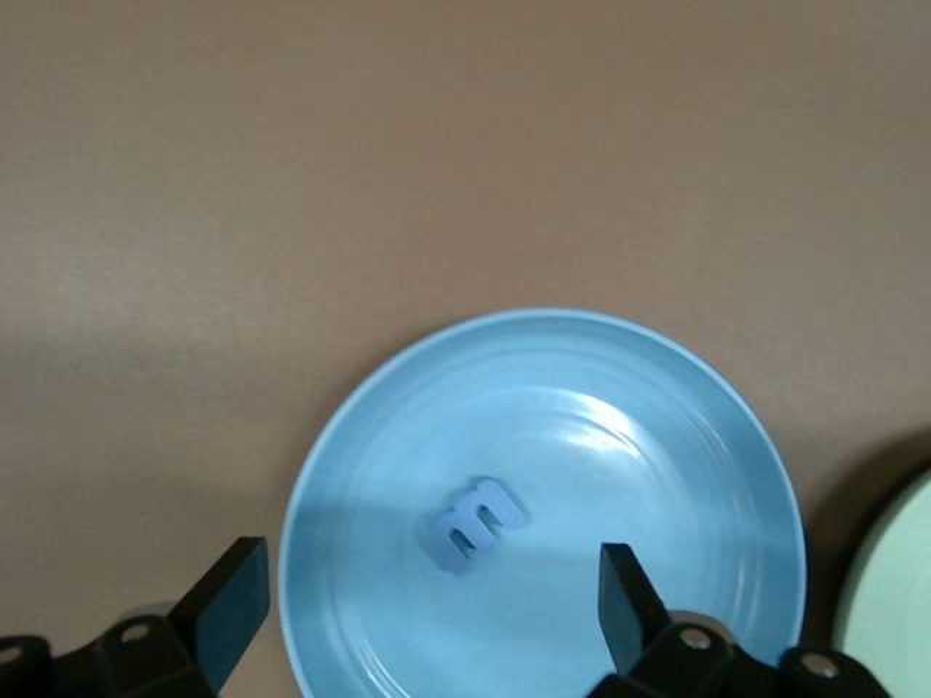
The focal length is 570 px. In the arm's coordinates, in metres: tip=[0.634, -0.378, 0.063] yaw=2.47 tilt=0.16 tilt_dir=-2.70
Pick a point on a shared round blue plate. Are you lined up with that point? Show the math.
Shared round blue plate: pixel (700, 482)
Going straight down, the gripper lands at: (433, 525)
Gap right in the image ≈ 0.107 m
Gap up in the image ≈ 0.013 m
Image right, in the arm's axes = (cos(yaw), sin(yaw)) = (cos(2.47), sin(2.47)) = (-0.783, 0.622)
Image up, in the arm's axes = (-sin(yaw), cos(yaw)) = (-0.622, -0.783)
Move = gap right × image right + gap up × image up = 0.107 × (-0.783, 0.622) + 0.013 × (-0.622, -0.783) = (-0.092, 0.056) m
Goal = tip + move = (0.634, -0.378) + (-0.092, 0.056) = (0.542, -0.322) m
Distance to move = √((-0.092)² + 0.056²) = 0.108 m
Lined up (within 0.02 m)? 0.108 ≥ 0.02, so no
